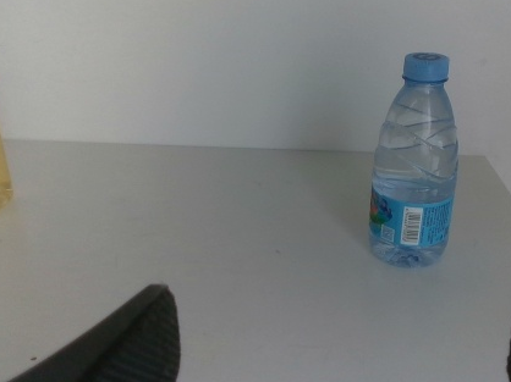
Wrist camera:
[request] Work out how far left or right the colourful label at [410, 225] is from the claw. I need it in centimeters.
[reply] About 6.2 cm to the right, I think.
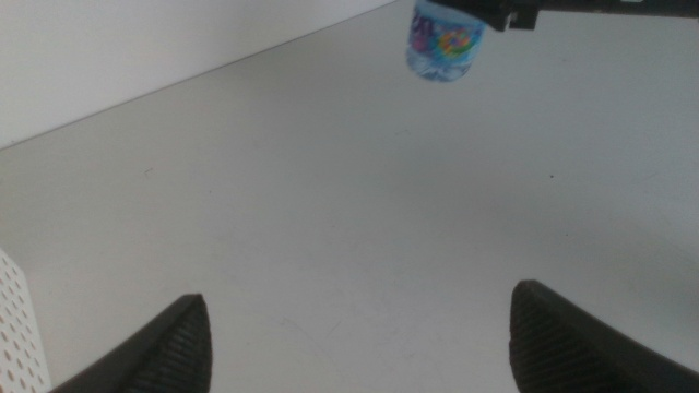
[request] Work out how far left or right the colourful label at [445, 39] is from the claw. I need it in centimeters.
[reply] About 7.4 cm to the right, I think.
